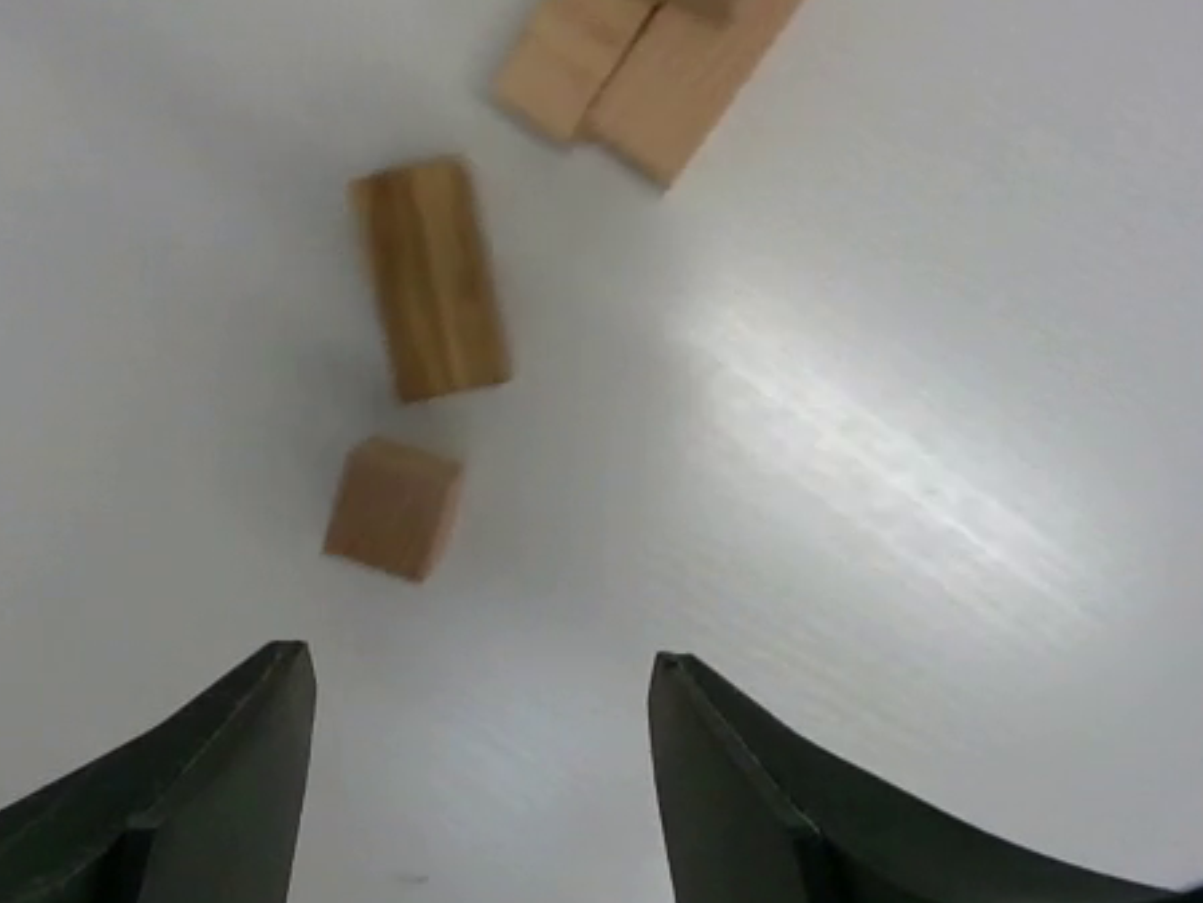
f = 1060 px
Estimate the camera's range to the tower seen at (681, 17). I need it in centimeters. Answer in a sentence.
The estimated depth of the tower seen at (681, 17) from the camera is 24.9 centimeters.

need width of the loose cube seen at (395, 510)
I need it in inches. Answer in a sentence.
Measured across, the loose cube seen at (395, 510) comes to 1.2 inches.

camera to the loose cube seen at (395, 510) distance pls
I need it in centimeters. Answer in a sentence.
The camera is separated from the loose cube seen at (395, 510) by 28.1 centimeters.

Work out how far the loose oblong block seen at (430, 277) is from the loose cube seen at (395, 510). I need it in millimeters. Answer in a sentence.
Measured point to point, the loose oblong block seen at (430, 277) and the loose cube seen at (395, 510) are 61 millimeters apart.

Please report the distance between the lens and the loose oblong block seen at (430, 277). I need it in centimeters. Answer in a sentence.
The loose oblong block seen at (430, 277) has a depth from the camera of 26.8 centimeters.

